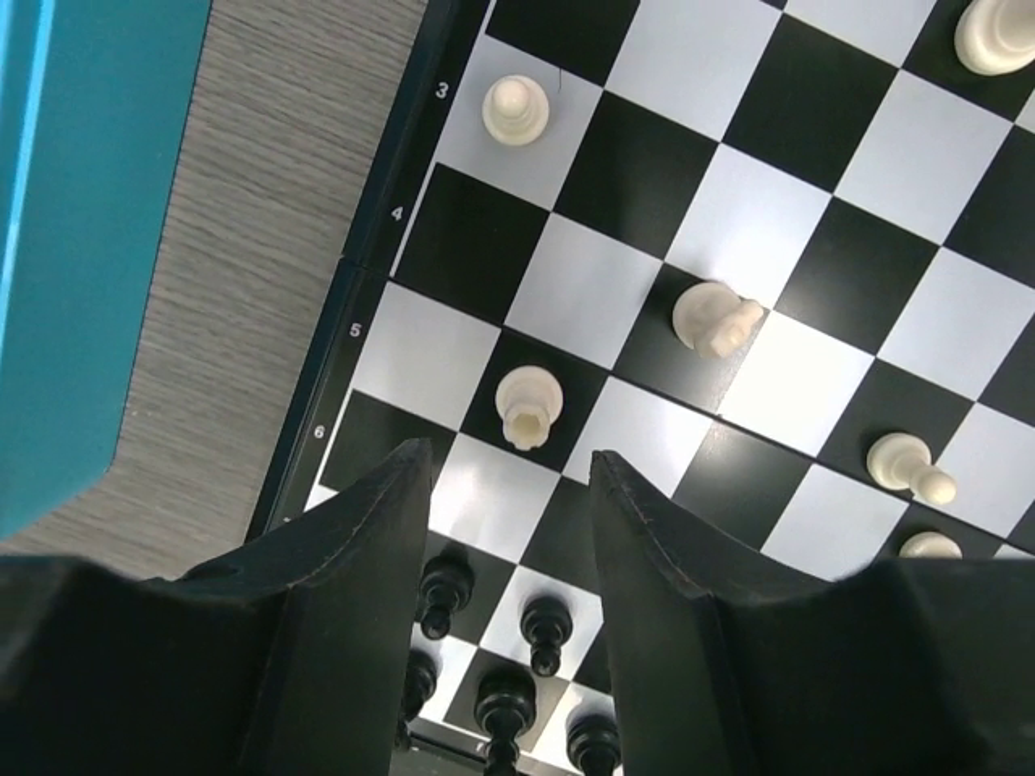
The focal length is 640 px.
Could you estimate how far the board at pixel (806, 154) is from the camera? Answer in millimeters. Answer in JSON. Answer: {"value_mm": 155}
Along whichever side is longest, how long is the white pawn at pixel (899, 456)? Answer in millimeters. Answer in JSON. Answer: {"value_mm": 22}
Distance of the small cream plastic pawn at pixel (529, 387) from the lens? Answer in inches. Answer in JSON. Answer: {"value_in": 6.6}
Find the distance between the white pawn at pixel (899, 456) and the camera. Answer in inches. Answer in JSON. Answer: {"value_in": 6.6}
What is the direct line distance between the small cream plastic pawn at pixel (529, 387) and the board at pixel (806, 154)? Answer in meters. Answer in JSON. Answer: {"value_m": 0.090}
